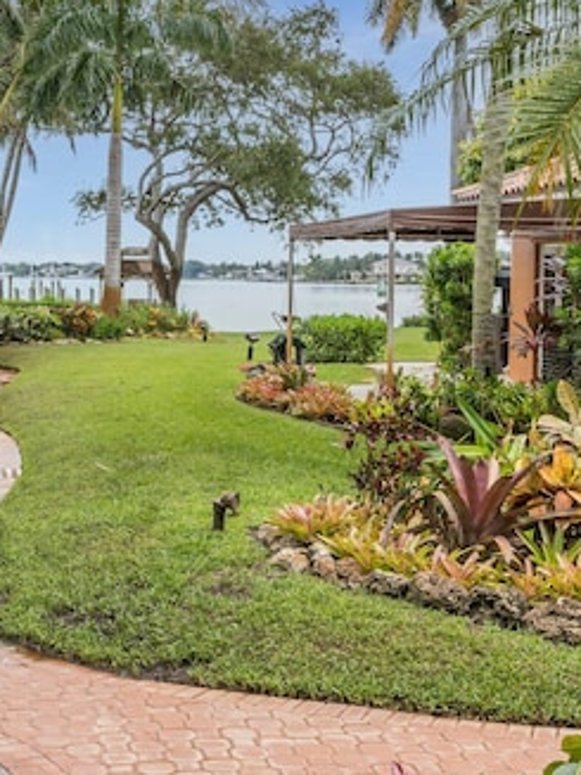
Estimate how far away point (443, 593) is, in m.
5.89
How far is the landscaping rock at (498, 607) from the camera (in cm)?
574.6
